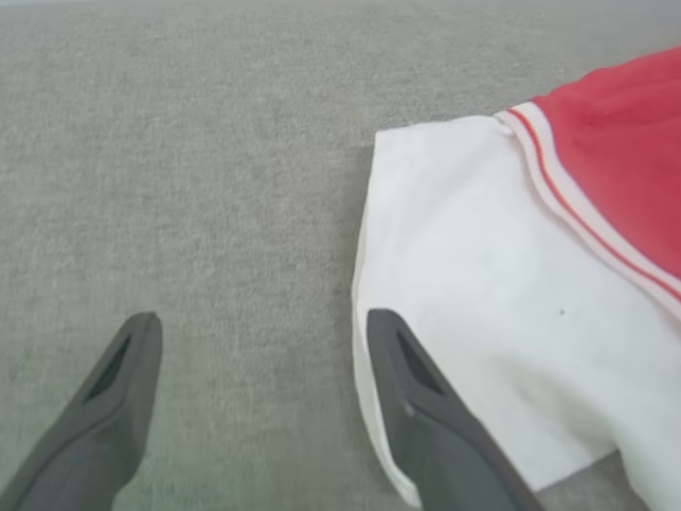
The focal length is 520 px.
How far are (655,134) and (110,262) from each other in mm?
202

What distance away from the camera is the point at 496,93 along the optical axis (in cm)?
22.7

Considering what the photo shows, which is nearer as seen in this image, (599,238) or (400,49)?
(599,238)

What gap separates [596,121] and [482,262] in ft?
0.279

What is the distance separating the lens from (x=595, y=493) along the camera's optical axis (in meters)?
0.145

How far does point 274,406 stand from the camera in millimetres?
148

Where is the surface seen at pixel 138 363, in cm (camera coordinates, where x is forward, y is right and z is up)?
(8.4, -3.4, -1.8)

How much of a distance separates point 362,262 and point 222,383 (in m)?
0.056

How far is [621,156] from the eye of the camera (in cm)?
19.6

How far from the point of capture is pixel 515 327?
6.19 inches

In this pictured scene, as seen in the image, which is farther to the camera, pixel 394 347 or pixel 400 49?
pixel 400 49

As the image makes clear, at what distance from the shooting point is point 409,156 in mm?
189

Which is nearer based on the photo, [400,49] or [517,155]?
[517,155]

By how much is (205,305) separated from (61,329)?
0.148ft

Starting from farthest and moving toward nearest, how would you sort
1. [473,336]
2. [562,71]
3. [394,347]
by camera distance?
[562,71] → [473,336] → [394,347]

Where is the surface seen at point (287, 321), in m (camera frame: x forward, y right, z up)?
(0.162, -0.017, -0.020)

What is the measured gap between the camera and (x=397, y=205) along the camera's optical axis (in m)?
0.177

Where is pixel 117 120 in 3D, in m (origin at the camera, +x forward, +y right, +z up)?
(0.207, -0.094, 0.057)

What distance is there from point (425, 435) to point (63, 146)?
184mm

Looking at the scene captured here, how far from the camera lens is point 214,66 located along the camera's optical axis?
0.233m

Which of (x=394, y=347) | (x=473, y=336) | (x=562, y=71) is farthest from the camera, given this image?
(x=562, y=71)

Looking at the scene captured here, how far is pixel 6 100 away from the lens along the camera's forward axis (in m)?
0.211

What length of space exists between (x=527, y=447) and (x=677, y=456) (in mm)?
37
